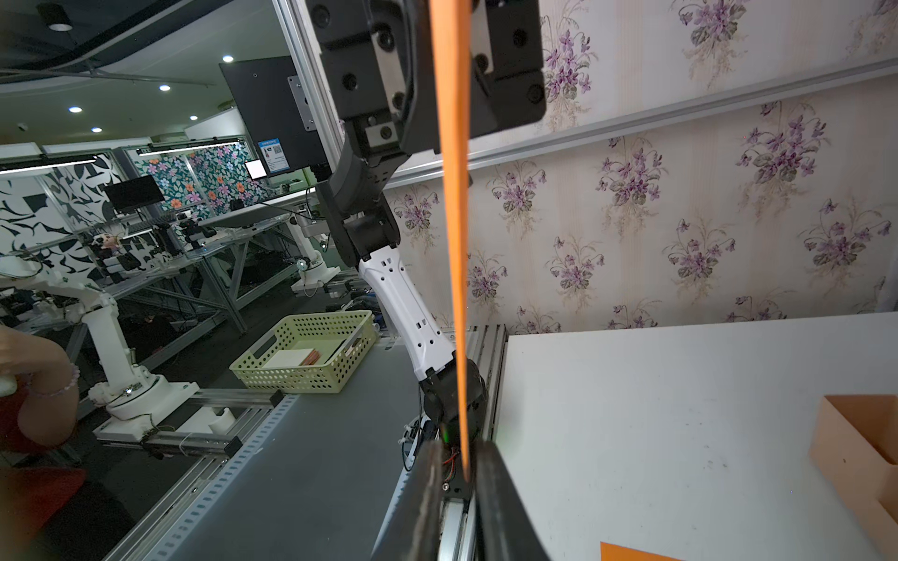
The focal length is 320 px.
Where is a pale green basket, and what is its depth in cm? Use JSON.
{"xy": [271, 374], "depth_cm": 73.8}
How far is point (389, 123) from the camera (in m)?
0.158
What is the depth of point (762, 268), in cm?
62.3
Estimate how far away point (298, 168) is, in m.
0.789
